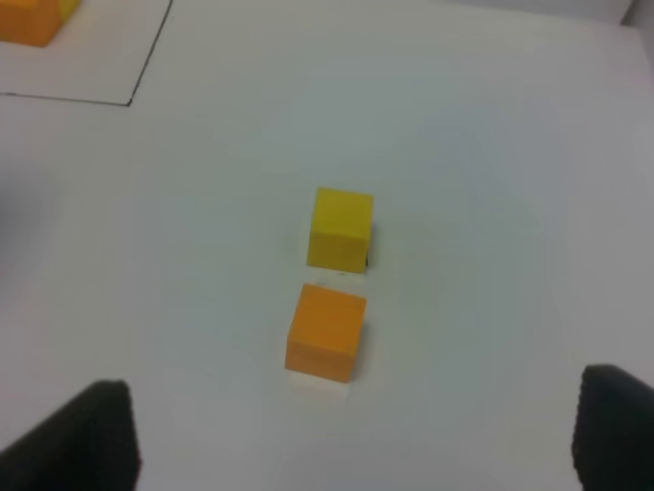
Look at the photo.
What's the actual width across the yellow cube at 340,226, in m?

0.040 meters.

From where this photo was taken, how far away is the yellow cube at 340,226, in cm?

41.2 centimeters.

